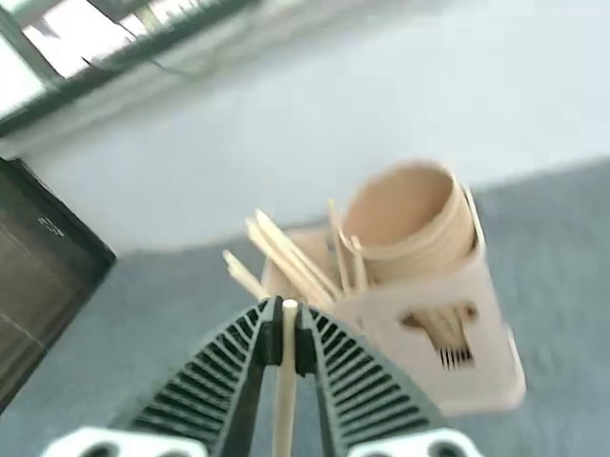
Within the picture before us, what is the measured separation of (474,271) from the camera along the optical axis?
24.2 centimetres

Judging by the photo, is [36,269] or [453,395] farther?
[36,269]

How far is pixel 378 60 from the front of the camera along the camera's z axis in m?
0.432

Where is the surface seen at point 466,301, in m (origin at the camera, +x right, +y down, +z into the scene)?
(0.088, 0.043, 0.254)

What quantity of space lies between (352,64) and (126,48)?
23.4 centimetres

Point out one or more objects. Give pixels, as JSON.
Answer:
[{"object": "stick", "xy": [283, 382]}]

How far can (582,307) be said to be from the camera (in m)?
0.352

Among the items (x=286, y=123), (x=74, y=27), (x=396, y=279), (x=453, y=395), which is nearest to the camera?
(x=396, y=279)

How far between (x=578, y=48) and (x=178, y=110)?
0.427 m

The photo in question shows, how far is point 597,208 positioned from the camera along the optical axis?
0.412m

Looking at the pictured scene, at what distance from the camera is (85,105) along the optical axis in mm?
508

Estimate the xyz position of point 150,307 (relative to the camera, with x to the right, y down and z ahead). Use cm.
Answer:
(-24.4, 11.6, 63.3)

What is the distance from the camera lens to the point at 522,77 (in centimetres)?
41.7

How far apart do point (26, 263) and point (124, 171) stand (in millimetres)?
240

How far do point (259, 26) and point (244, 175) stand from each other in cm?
21.7

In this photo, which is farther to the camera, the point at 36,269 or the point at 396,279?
the point at 36,269

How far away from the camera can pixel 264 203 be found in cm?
60.6

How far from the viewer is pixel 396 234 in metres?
0.301
